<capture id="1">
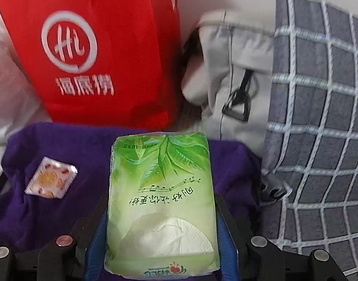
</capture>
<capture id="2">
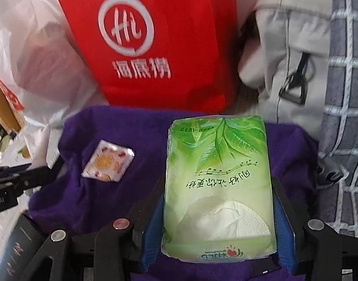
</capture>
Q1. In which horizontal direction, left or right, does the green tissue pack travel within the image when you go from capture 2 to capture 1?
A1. left

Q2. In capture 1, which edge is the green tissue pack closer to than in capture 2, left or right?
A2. left

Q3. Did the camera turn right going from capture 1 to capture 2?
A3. no

